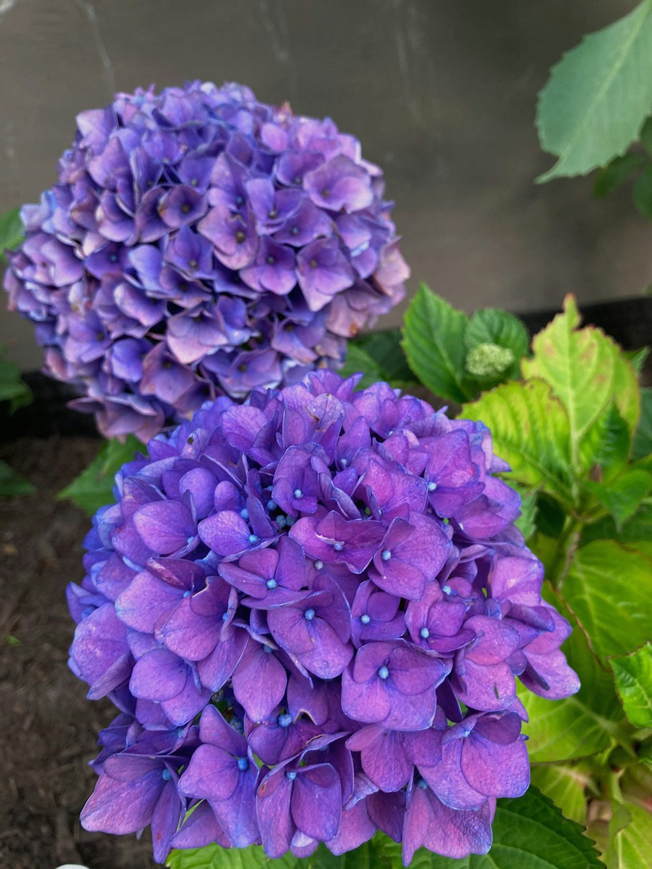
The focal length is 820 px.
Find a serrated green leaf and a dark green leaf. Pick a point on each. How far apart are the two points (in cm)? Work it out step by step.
Serrated green leaf: at (583, 378), depth ~ 40.9 cm
Dark green leaf: at (518, 841), depth ~ 27.2 cm
Gap across the image ~ 17.5 cm
Depth gap = 40.9 - 27.2 = 13.7 cm
Distance = sqrt(gap across the image**2 + depth gap**2) = sqrt(17.5**2 + 13.7**2) = 22.2 cm
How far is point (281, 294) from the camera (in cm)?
37.1
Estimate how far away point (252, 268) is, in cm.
36.2
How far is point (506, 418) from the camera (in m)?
0.380
